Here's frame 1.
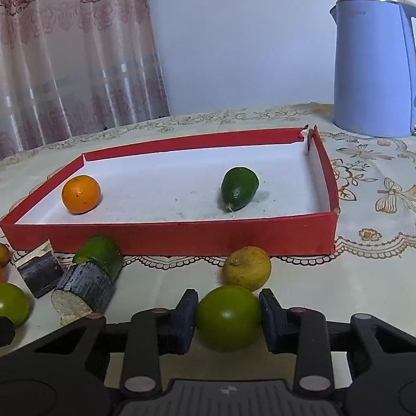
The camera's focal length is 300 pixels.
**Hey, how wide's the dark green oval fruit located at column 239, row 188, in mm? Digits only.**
30

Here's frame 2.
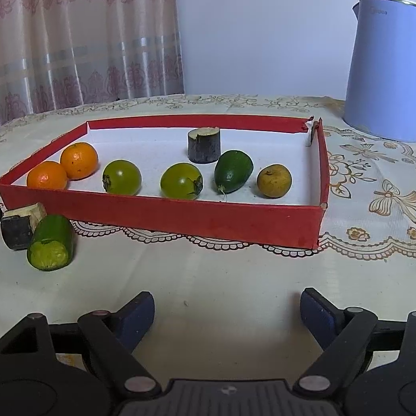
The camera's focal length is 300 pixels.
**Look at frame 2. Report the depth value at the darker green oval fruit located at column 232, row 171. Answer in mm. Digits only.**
247

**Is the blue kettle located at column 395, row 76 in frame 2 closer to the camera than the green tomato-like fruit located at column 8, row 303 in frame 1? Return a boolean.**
false

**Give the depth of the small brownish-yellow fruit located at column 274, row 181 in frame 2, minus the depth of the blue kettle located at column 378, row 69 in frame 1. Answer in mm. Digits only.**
-124

